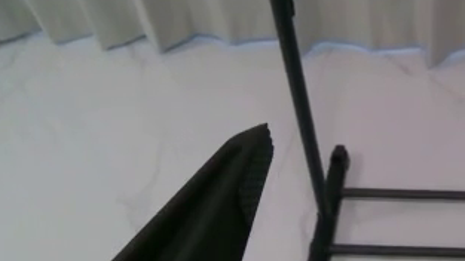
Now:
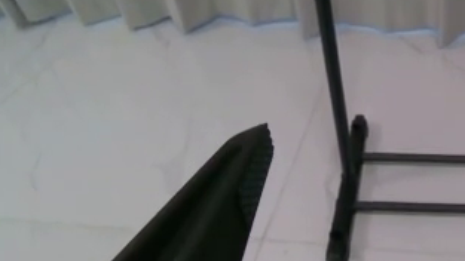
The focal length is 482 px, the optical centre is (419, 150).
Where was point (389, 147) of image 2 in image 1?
[371, 182]
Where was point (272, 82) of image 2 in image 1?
[250, 106]
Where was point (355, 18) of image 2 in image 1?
[339, 35]
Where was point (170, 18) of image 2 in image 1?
[145, 37]
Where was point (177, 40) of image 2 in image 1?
[153, 60]
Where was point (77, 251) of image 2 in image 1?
out of view
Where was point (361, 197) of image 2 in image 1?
[338, 239]
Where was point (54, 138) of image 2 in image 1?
[13, 170]
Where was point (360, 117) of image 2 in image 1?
[340, 148]
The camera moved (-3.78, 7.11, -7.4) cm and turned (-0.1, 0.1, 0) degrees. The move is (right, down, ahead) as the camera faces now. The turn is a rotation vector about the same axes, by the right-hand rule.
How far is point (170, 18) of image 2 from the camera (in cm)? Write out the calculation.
In image 1: (145, 37)
Lens distortion: small
With the camera's turn undone = (145, 37) rotated by (0.1, -0.1, 0) degrees = (144, 36)
Disparity in x = 144 - 170 = -26 px
Pixels from centre = 144 - 419 = -275 px
Depth = (focal length * move right - pixels from centre * move ahead) / disparity = (482 * (-3.78) - (-275) * (-7.4)) / (-26) = (-1821.96 - 2035) / (-26) = -3856.96 / (-26) = 148.3 cm
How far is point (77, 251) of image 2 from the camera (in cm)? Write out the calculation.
In image 1: out of view, so can't triangulate
Estimated depth ≈ 89.8 cm
